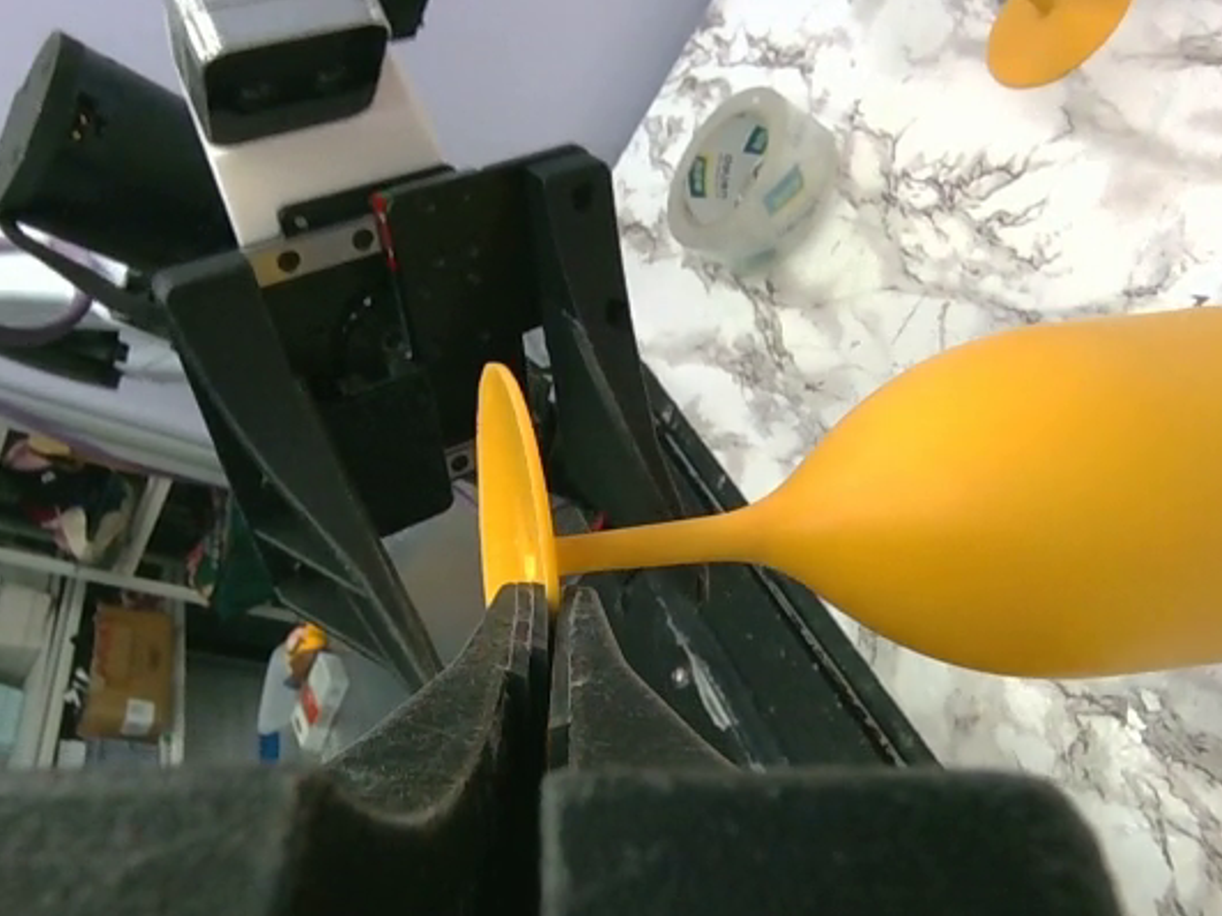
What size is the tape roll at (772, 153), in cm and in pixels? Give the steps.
Physical size: about 9.9 cm
Edges: (713, 256), (789, 104)
Size in the image = sqrt((789 - 713)^2 + (256 - 104)^2) = 170 px
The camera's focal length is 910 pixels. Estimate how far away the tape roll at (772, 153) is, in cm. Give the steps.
Distance = focal length * physical size / size in the image = 910 * 9.9 / 170 = 53.0 cm
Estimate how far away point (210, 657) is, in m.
2.764
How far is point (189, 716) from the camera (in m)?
2.595
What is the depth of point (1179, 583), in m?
0.164
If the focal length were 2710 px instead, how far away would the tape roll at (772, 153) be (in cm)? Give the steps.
Distance = focal length * physical size / size in the image = 2710 * 9.9 / 170 = 157.8 cm
